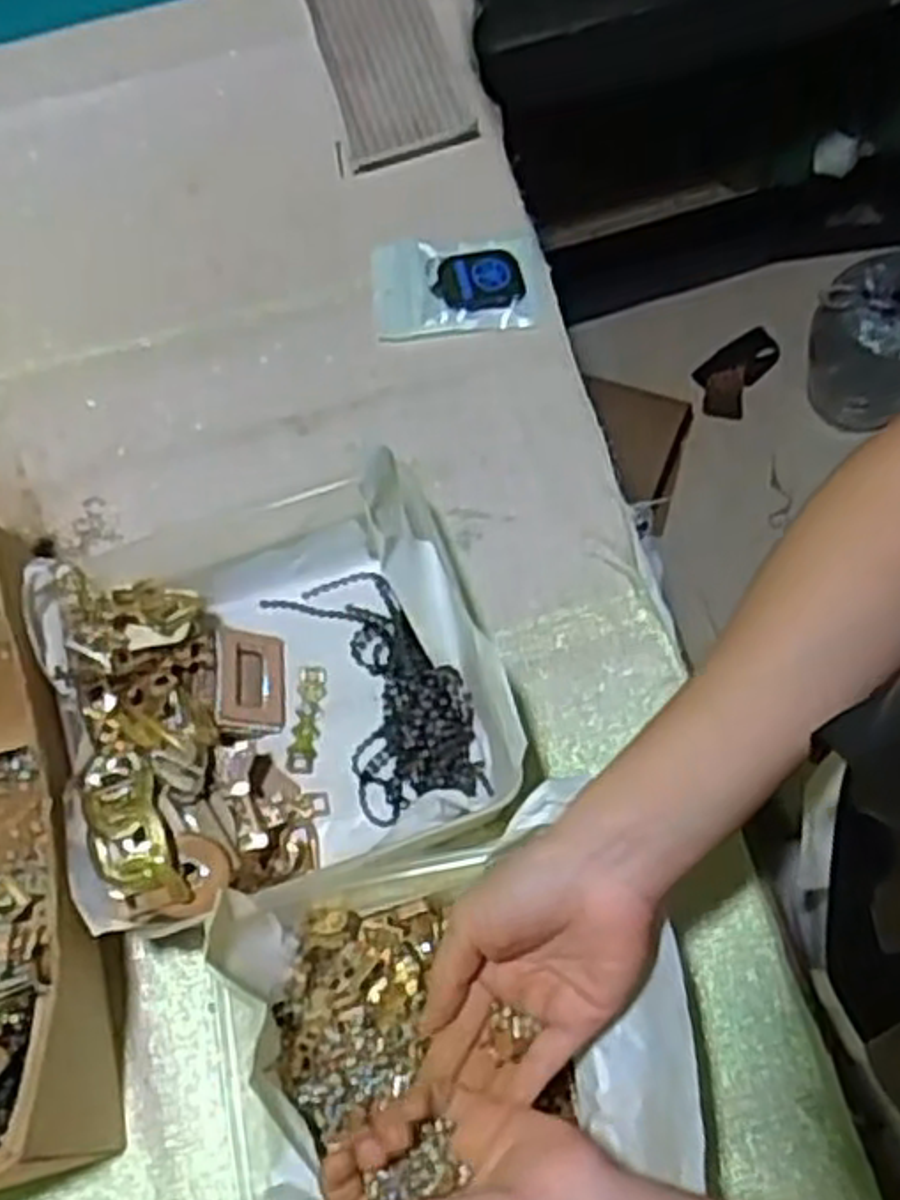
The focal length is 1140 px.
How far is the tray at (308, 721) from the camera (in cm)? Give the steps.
Edges: (65, 858), (521, 714)
True span ≈ 24.0 cm
Apparent span = sqrt((521 - 65)^2 + (858 - 714)^2) = 478 px
Distance from the camera = focal length * true span / apparent span = 1140 * 24.0 / 478 = 57.2 cm
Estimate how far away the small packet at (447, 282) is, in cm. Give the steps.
Edges: (372, 294), (541, 277)
True span ≈ 10.2 cm
Apparent span = sqrt((541 - 372)^2 + (294 - 277)^2) = 170 px
Distance from the camera = focal length * true span / apparent span = 1140 * 10.2 / 170 = 68.4 cm
